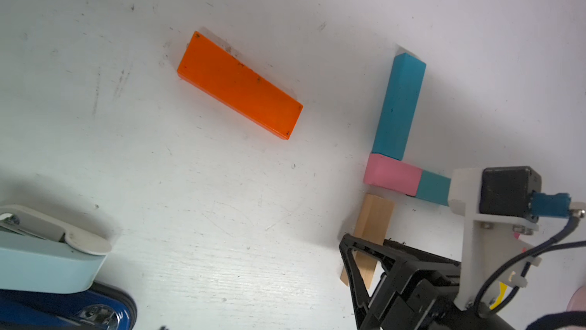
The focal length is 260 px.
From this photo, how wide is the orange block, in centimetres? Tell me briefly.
The breadth of the orange block is about 3.0 centimeters.
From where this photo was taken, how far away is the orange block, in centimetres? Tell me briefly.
The depth of the orange block is 18.0 centimeters.
